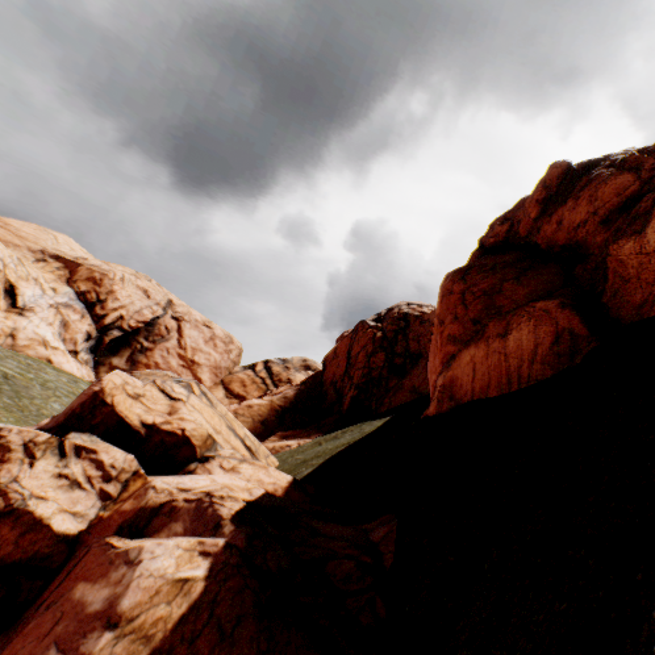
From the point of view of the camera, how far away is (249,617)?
308 inches

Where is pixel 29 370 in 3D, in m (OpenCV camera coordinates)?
(-23.02, 3.19, 33.57)

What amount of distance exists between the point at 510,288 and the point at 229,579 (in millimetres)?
13073

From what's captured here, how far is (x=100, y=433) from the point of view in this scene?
15638 millimetres

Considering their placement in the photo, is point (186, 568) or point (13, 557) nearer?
point (186, 568)

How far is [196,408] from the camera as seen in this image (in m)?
19.1

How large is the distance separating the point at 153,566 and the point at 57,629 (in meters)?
1.80

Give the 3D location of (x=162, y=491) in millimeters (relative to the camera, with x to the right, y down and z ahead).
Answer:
(-4525, 4456, 12106)

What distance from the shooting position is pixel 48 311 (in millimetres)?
47853

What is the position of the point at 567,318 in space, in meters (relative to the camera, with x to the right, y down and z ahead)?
(7.59, -0.30, 13.11)

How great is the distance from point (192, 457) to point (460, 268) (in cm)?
1306

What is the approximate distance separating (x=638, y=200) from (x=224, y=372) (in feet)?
200

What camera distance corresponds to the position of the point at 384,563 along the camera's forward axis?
9479mm

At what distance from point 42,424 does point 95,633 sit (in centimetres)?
1258

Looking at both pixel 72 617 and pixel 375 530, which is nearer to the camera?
pixel 72 617

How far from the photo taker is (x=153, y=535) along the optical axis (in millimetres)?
10730

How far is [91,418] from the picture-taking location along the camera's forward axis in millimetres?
15516

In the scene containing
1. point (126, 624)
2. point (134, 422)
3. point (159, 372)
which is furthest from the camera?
point (159, 372)

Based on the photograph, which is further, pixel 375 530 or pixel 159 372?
pixel 159 372

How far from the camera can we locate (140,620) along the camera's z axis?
7489 mm

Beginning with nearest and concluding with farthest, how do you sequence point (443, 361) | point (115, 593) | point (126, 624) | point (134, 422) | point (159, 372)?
point (126, 624) → point (115, 593) → point (134, 422) → point (443, 361) → point (159, 372)

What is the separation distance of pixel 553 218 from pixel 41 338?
48.5 meters

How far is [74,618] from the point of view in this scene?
8099 mm
